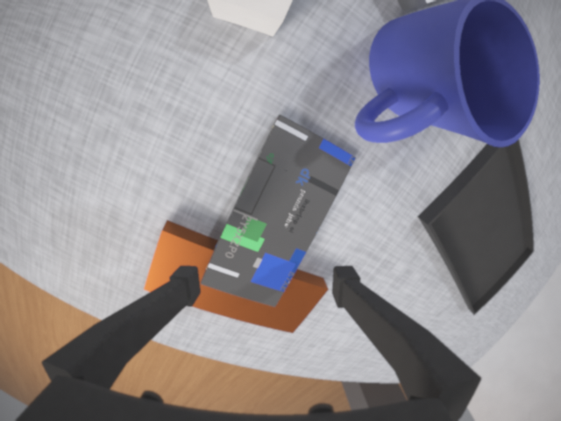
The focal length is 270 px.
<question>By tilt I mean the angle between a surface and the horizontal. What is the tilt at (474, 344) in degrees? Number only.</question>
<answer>0</answer>
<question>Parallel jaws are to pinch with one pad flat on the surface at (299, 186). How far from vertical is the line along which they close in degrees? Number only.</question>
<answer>9</answer>
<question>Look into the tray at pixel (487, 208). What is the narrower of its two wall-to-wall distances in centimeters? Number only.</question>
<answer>11.9</answer>
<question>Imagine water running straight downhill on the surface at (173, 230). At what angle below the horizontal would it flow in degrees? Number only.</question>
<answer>89</answer>
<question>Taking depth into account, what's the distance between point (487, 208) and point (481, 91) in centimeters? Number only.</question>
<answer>13.3</answer>
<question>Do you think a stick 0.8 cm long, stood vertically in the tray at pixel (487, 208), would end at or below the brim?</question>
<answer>yes</answer>
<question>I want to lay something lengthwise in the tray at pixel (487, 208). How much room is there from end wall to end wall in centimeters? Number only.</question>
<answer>20.3</answer>
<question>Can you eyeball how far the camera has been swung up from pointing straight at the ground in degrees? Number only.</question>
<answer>27</answer>
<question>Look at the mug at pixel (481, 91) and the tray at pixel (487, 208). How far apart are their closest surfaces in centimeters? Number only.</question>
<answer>5.9</answer>
